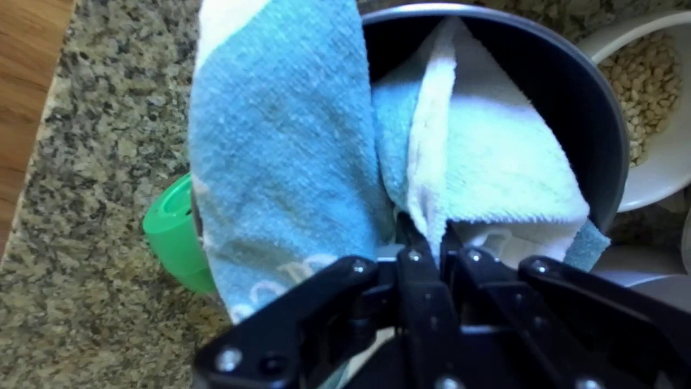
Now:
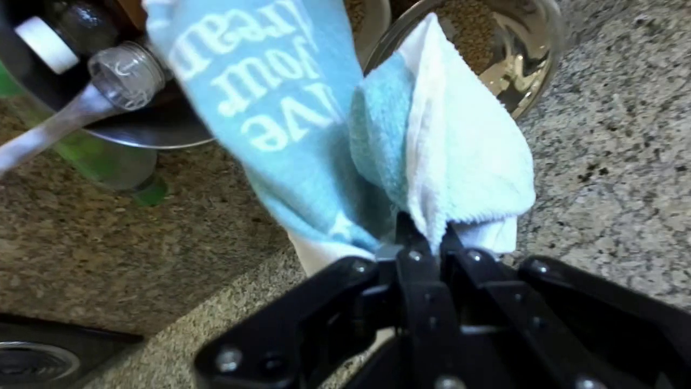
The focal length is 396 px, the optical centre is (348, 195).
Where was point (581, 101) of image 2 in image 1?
out of view
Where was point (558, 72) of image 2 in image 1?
out of view
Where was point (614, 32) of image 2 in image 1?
out of view
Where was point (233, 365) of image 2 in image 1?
on the gripper
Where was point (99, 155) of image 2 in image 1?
hidden
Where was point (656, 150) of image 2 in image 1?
out of view
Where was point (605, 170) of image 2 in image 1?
out of view
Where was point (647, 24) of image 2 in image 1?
out of view
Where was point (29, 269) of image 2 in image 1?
out of view
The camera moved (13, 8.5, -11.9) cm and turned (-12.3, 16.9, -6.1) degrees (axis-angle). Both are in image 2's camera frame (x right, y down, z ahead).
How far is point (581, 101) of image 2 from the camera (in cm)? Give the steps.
Same point in image 1: out of view, so can't triangulate
Estimated depth: about 50.7 cm
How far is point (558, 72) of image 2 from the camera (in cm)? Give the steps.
Same point in image 1: out of view, so can't triangulate
Estimated depth: about 54.2 cm
